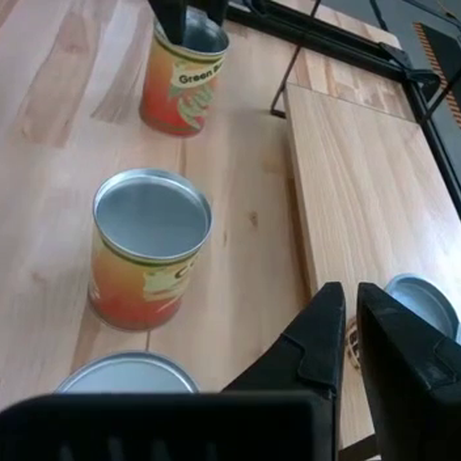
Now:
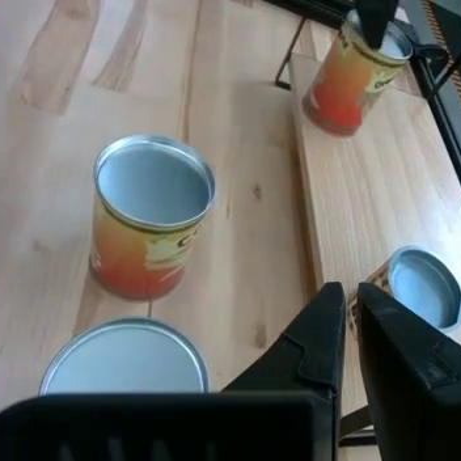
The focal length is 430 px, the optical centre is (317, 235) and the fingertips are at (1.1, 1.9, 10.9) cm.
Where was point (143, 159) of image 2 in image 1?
[141, 192]
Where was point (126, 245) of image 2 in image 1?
[124, 278]
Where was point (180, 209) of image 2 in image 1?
[177, 241]
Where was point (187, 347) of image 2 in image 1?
[185, 380]
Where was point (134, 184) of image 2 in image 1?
[132, 218]
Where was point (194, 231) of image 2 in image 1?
[191, 262]
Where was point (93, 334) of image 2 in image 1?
[93, 368]
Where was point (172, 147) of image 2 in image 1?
[169, 180]
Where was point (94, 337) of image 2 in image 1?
[94, 371]
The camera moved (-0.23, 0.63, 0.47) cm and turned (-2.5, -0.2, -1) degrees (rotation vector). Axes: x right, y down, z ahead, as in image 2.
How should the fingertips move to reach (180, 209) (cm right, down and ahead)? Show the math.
Match in image 1: (177, 241)
Lens distortion: small
With the camera's turn undone = (177, 241) rotated by (2.5, 0.2, 1) degrees = (179, 220)
Shift in y = 220 − 209 = 11 px
Pixels from centre = 220 − 235 = -15 px
Depth = (focal length × move down − pixels from centre × move ahead) ÷ shift = (430 × 0.63 − (-15) × 0.47) ÷ 11 = (270.9 − (-7.05)) ÷ 11 = 277.95 ÷ 11 = 25.3 cm
Right of the camera = (x − centre x) × depth ÷ focal length = (180 − 317) × 25.3 ÷ 430 = -8.1 cm
Down from the camera = (y − centre y) × depth ÷ focal length = (209 − 235) × 25.3 ÷ 430 = -1.5 cm
Offset = (right, down, depth) − fingertips = (-8.1, -1.5, 25.3) − (1.1, 1.9, 10.9) = (-9.2, -3.4, 14.4) cm
Between the fingers? no
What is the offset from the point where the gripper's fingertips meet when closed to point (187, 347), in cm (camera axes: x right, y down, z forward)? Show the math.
Match in image 1: (185, 380)
Lens distortion: small
With the camera's turn undone = (185, 380) rotated by (2.5, 0.2, 1) degrees = (186, 357)
Shift in y = 357 − 347 = 10 px
Pixels from centre = 357 − 235 = 122 px
Depth = (focal length × move down − pixels from centre × move ahead) ÷ shift = (430 × 0.63 − 122 × 0.47) ÷ 10 = (270.9 − 57.34) ÷ 10 = 213.56 ÷ 10 = 21.4 cm
Right of the camera = (x − centre x) × depth ÷ focal length = (187 − 317) × 21.4 ÷ 430 = -6.5 cm
Down from the camera = (y − centre y) × depth ÷ focal length = (347 − 235) × 21.4 ÷ 430 = 5.6 cm
Offset = (right, down, depth) − fingertips = (-6.5, 5.6, 21.4) − (1.1, 1.9, 10.9) = (-7.6, 3.7, 10.5) cm
Between the fingers? no
